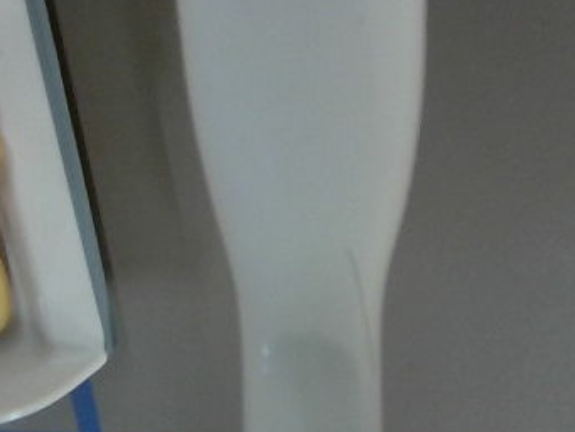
- For this image, determine the depth of pixel <4, 93>.
- about 236 mm
- Which object has the greater depth, pixel <285, 36> or pixel <437, 422>?
- pixel <437, 422>
- Is pixel <540, 336> nearer to the camera than pixel <300, 5>, or the other way round?
- pixel <300, 5>
- What's the distance from my viewpoint to pixel <326, 287>?
- about 135 mm
- Report the depth value at pixel <309, 323>.
- about 136 mm
- How far are pixel <309, 323> and pixel <437, 422> from each other?
- about 159 mm
- Work out how far pixel <4, 93> is from pixel <540, 336>.
- about 186 mm
